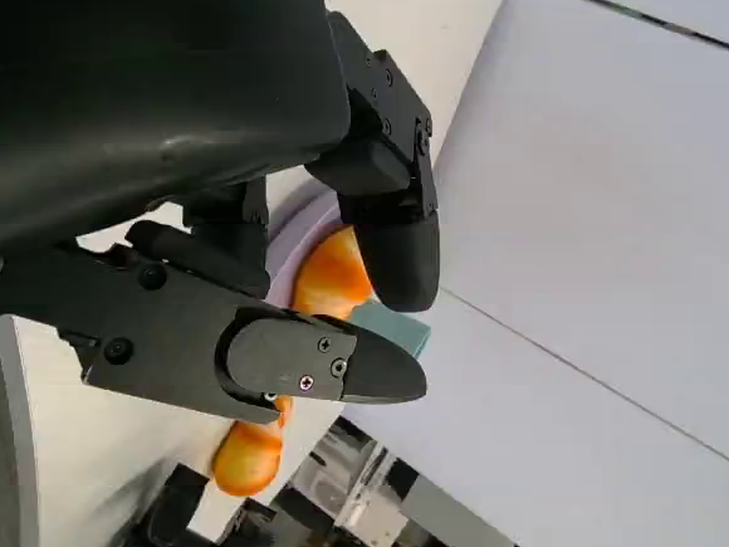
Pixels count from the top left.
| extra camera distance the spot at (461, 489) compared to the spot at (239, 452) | 45 centimetres |
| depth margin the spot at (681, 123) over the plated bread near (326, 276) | 12 centimetres |
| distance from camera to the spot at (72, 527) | 28 centimetres |
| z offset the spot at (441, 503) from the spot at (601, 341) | 102 centimetres |
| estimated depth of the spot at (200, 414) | 37 centimetres |
